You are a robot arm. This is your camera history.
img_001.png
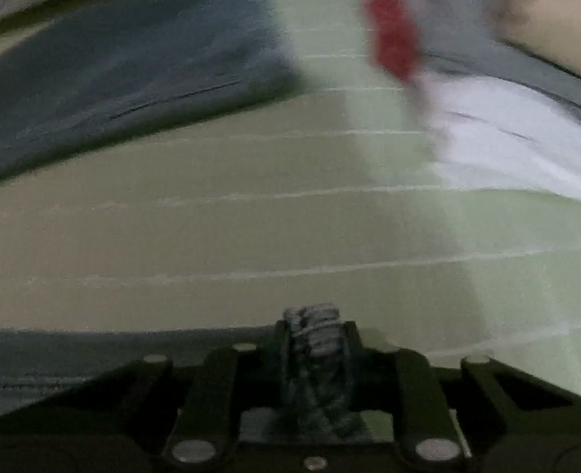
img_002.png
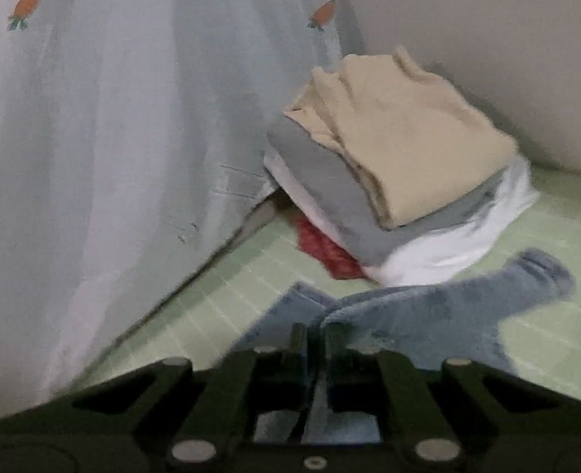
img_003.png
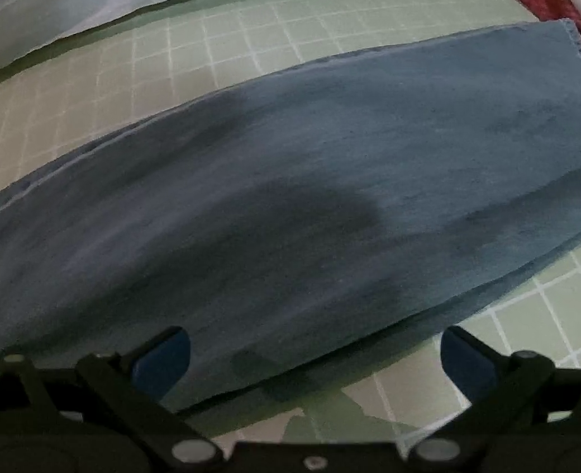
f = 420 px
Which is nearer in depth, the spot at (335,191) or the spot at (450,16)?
The spot at (335,191)

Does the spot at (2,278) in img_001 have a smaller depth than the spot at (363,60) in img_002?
Yes

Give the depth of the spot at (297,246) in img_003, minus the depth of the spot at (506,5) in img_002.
-172 millimeters

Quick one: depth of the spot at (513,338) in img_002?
333 millimeters

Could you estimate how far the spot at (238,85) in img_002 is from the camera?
554 millimeters

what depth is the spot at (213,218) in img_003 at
230 millimeters

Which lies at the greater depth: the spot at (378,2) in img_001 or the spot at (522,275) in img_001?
The spot at (378,2) in img_001

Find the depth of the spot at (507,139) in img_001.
212 millimeters

